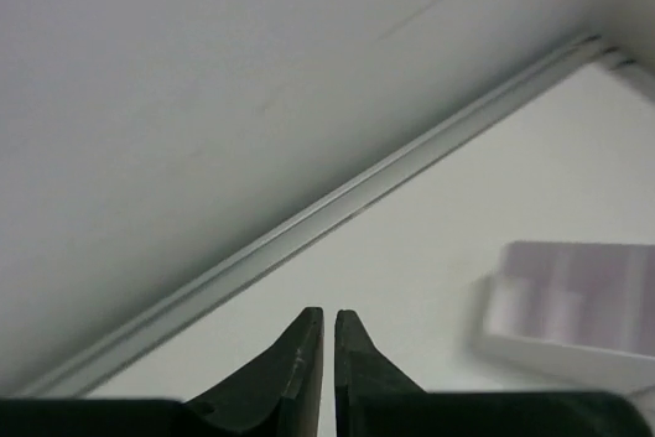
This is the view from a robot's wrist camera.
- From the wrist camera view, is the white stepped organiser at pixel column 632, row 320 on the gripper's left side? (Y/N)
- N
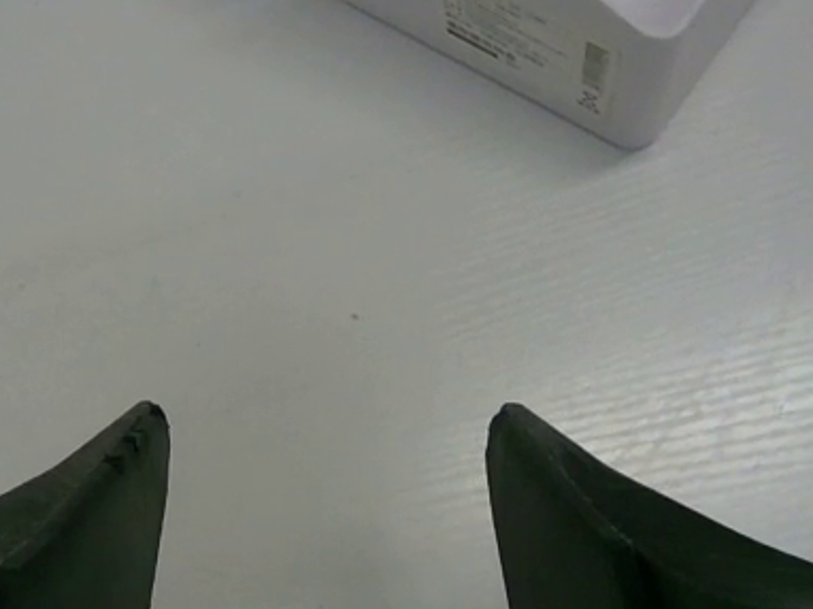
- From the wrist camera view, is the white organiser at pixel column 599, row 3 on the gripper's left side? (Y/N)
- N
